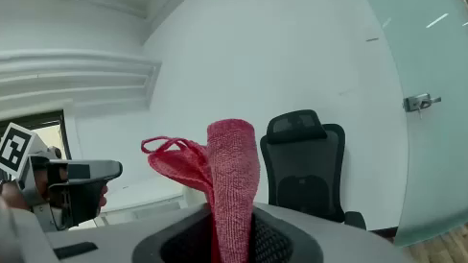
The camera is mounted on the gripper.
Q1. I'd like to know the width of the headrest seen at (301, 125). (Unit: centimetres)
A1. Roughly 17.6 cm.

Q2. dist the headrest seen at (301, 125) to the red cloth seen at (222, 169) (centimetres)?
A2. Roughly 80.1 cm.

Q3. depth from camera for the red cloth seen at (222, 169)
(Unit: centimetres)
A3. Roughly 8.2 cm.

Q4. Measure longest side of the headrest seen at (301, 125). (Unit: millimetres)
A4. Roughly 314 mm.

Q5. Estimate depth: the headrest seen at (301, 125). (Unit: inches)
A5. Roughly 30.7 in.

